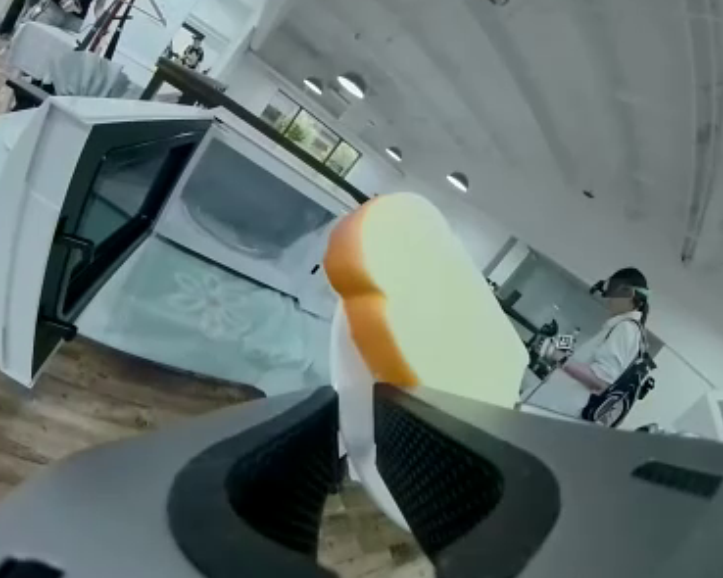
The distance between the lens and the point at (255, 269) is 58.1 centimetres.
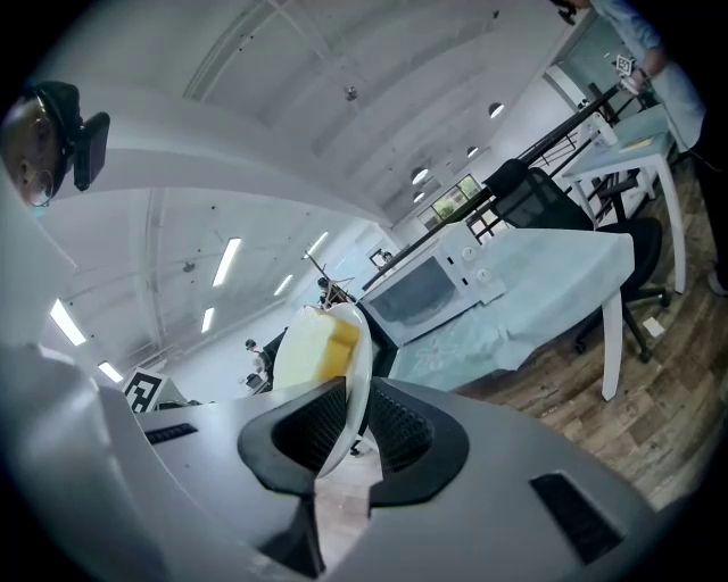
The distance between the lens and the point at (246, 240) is 321.1 centimetres.
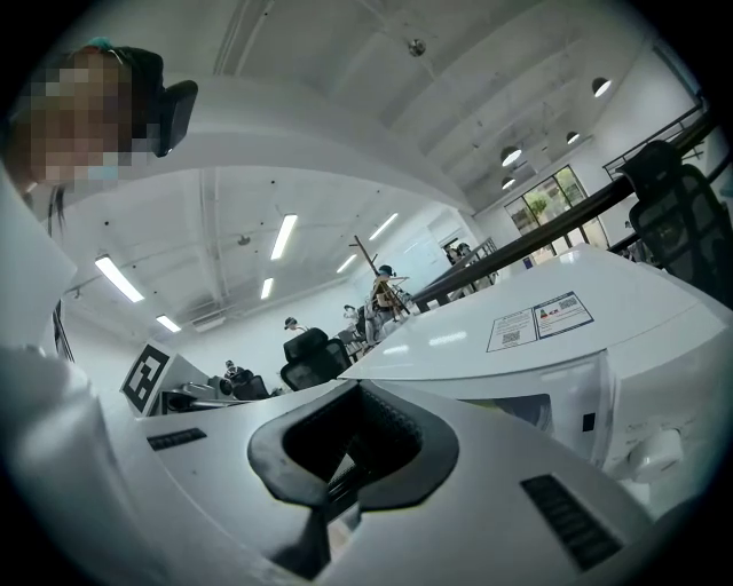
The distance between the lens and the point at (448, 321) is 27.6 centimetres.
